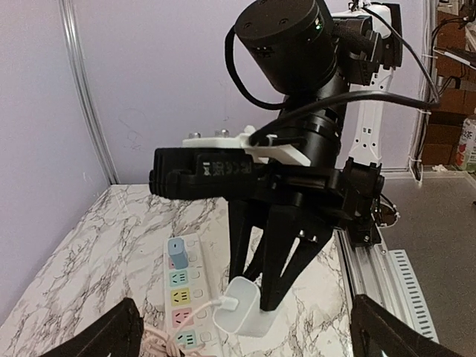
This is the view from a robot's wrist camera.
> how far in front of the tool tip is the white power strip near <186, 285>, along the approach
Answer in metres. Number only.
0.231
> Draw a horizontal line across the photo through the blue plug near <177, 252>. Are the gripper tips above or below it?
below
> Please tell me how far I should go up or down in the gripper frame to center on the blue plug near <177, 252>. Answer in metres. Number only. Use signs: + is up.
-0.197
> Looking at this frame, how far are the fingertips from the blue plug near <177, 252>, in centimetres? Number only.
35.3
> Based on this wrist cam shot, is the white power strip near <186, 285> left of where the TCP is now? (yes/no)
yes
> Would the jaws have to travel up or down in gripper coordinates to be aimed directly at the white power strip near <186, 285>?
down
